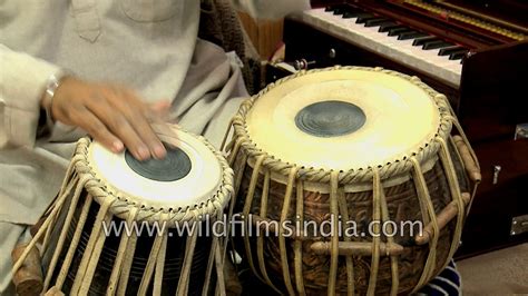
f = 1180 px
Could you check if the black syahi circle at pixel (330, 118) is closer to the camera than 2 m? Answer yes or no.
Answer: Yes.
What distance separates pixel (145, 128) from the camera? (in m)
Answer: 1.27
Looking at this photo, what's the depth of the leather rim braid at pixel (352, 173)? (in m)
Answer: 1.26
i need the depth for the drum head at pixel (342, 118)
(in m)
Answer: 1.34
